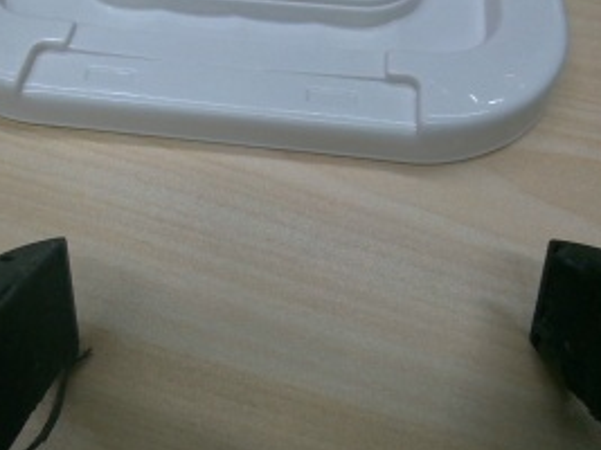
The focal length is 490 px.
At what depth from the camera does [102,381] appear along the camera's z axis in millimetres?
92

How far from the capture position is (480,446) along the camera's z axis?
0.092m

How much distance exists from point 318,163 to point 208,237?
0.032m

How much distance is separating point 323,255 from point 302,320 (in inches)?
0.61

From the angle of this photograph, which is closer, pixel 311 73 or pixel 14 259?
pixel 14 259

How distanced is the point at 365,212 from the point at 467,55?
0.151ft

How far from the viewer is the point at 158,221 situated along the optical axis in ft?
0.356

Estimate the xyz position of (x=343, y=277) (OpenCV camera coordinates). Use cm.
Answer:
(0.9, 1.1, 10.5)

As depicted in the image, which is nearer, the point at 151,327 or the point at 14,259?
the point at 14,259

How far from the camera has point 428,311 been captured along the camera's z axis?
104 millimetres

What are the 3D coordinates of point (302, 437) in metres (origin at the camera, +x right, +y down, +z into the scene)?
(0.000, 0.039, 0.090)

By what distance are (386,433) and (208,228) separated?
0.055 metres

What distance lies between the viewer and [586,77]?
0.137 meters

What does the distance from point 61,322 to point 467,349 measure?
0.076 metres

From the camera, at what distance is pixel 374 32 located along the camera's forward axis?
0.133 metres

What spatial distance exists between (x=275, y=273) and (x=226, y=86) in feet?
0.150

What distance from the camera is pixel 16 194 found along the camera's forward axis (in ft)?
0.358

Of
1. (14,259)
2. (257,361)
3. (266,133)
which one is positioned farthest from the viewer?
(266,133)

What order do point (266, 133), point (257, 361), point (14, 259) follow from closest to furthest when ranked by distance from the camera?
point (14, 259) < point (257, 361) < point (266, 133)

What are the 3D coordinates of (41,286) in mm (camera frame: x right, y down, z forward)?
(-39, 9, 70)

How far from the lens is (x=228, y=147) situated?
4.70 inches

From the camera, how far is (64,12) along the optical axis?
0.128 m
